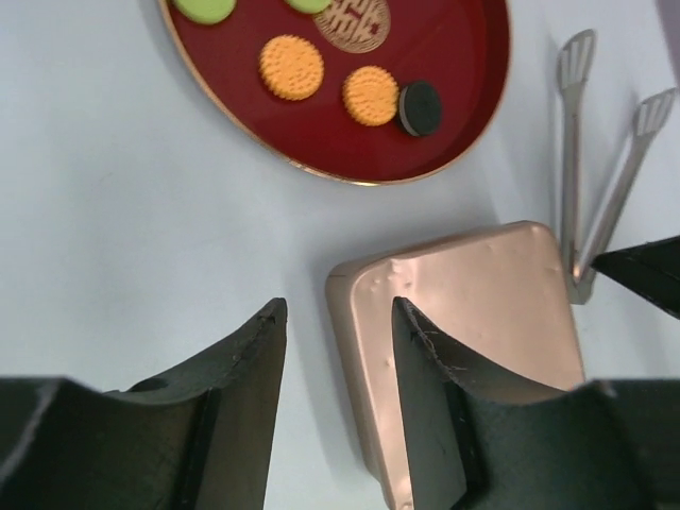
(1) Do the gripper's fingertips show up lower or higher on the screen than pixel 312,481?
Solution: higher
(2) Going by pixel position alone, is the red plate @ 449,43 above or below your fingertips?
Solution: above
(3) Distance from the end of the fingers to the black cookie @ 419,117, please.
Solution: 246 mm
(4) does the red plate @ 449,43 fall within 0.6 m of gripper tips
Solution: yep
